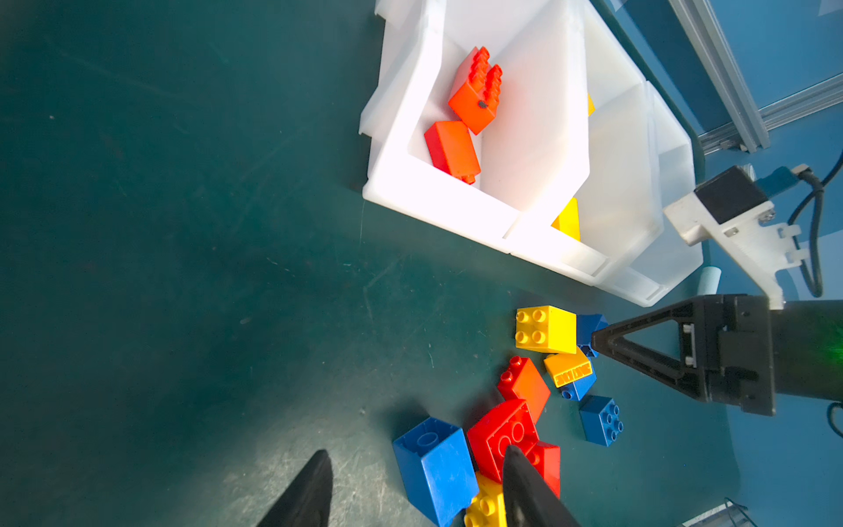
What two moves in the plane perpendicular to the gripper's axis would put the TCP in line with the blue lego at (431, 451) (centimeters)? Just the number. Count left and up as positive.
-1.0, -5.9
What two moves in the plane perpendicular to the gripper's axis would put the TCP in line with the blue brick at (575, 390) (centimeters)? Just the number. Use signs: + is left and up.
-14.6, -11.2
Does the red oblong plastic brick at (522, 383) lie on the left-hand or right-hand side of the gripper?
right
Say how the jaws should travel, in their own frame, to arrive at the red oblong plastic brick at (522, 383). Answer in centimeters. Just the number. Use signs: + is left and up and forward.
-8.4, -7.8, 10.8
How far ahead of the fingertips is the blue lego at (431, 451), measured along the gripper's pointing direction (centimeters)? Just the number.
4.3
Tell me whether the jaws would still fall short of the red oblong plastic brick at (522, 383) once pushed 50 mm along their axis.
Yep.
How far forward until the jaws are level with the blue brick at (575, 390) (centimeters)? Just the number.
13.3
